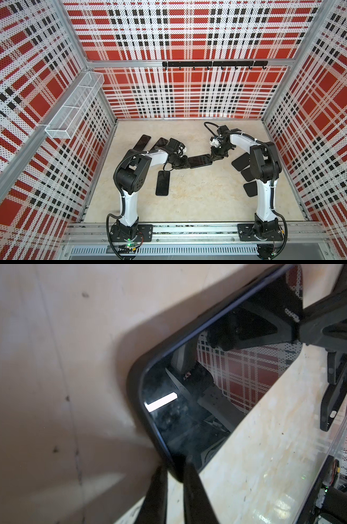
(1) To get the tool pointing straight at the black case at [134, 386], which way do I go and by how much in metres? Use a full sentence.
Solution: Before approaching the black case at [134, 386], the arm must first move 0.016 m to the left and 0.050 m up.
